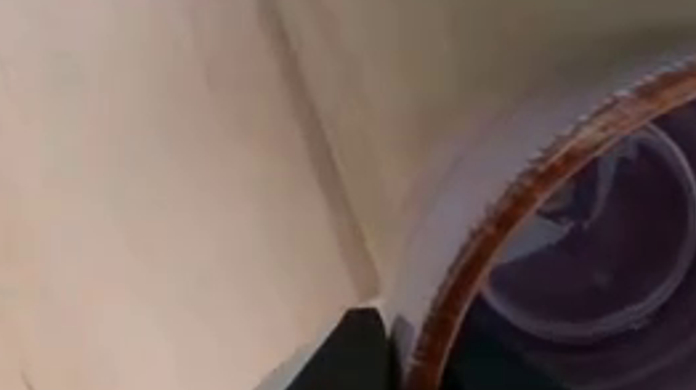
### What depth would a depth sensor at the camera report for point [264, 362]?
around 245 mm

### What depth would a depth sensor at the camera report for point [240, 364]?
around 245 mm

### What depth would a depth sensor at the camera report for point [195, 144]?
around 228 mm

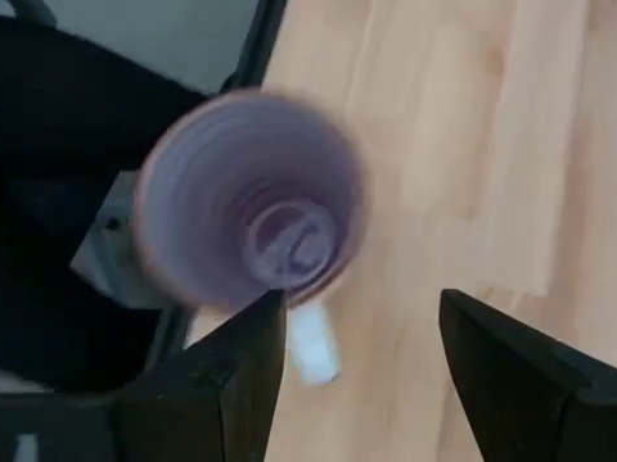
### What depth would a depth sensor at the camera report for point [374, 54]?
around 260 mm

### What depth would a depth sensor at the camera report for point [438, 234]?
around 233 mm

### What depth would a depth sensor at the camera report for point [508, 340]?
around 73 mm

